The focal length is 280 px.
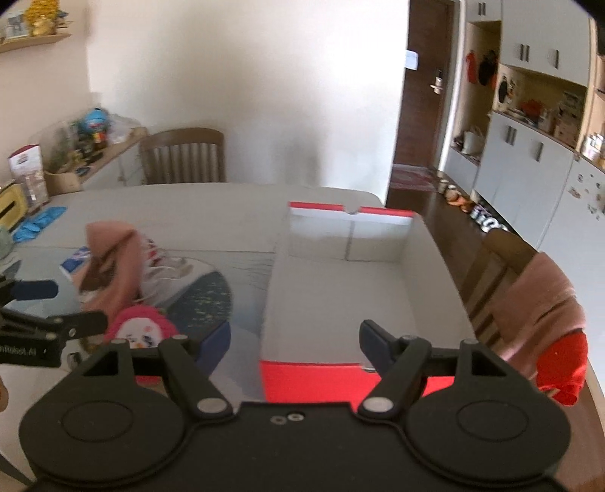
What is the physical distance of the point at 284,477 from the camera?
3.6 cm

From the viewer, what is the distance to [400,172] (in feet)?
9.61

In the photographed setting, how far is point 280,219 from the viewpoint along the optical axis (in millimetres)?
614

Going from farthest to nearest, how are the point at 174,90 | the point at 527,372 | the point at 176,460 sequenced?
the point at 174,90 > the point at 527,372 > the point at 176,460

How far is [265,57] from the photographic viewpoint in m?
1.05

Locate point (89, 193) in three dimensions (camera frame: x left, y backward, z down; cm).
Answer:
(71.2, -73.7, -21.2)

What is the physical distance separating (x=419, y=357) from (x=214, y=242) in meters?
0.52

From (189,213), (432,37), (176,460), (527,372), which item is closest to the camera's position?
(176,460)

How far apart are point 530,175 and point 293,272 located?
2109 mm

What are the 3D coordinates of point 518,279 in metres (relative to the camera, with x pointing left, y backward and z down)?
(-0.510, -0.514, 0.054)

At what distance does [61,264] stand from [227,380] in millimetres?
493

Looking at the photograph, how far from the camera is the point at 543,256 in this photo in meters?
0.47

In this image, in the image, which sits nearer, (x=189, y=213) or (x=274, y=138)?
(x=189, y=213)

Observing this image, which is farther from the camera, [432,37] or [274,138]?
[432,37]

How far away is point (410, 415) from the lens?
0.05m

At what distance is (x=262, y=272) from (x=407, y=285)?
248 mm

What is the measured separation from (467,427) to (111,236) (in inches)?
15.59

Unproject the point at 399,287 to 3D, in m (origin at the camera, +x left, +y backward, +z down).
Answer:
(-0.165, -0.454, 0.052)

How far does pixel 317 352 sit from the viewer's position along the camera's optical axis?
0.36 meters

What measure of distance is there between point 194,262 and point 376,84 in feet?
3.91

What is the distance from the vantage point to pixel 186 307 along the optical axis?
1.346ft

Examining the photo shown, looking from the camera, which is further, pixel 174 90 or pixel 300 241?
pixel 174 90

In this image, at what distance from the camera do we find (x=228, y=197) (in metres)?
0.69
